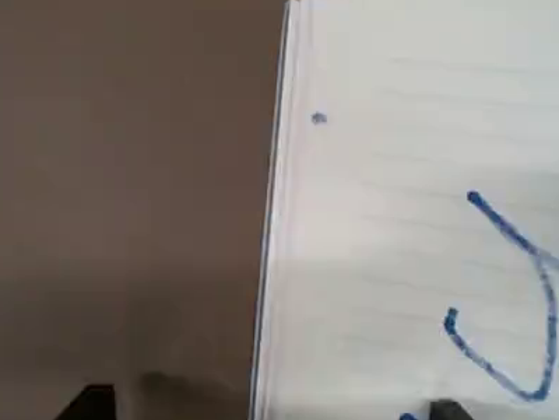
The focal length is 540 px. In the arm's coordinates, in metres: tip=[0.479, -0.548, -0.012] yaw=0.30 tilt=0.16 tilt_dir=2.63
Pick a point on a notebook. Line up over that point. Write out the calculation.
Notebook: pixel (507, 233)
Going straight down, the gripper lands at: (278, 395)
Gap right in the image ≈ 0.061 m
Gap up in the image ≈ 0.047 m
Image right, in the arm's axes = (cos(yaw), sin(yaw)) = (cos(0.30), sin(0.30)) = (0.955, 0.296)
Image up, in the arm's axes = (-sin(yaw), cos(yaw)) = (-0.296, 0.955)
Move = gap right · image right + gap up · image up = 0.061 · (0.955, 0.296) + 0.047 · (-0.296, 0.955) = (0.044, 0.063) m
New position = tip + move = (0.479, -0.548) + (0.044, 0.063) = (0.523, -0.485) m
Distance to move = √(0.044² + 0.063²) = 0.077 m
Lined up before the move (within 0.02 m)? 0.077 ≥ 0.02, so no
